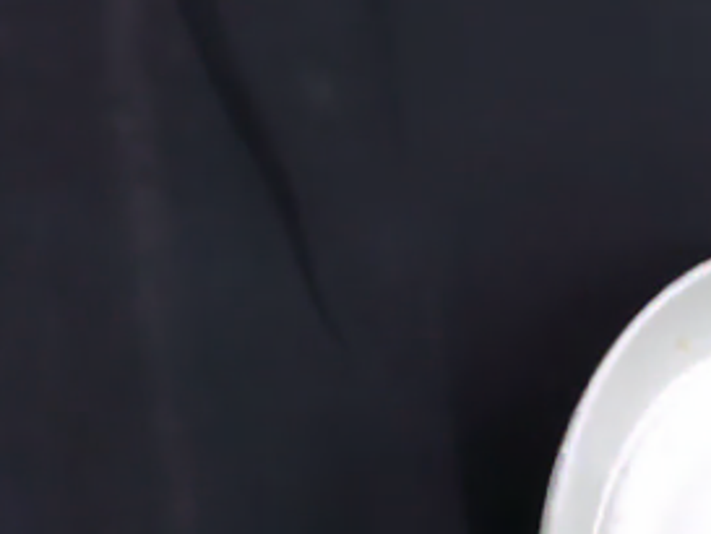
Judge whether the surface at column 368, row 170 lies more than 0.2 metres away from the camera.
yes
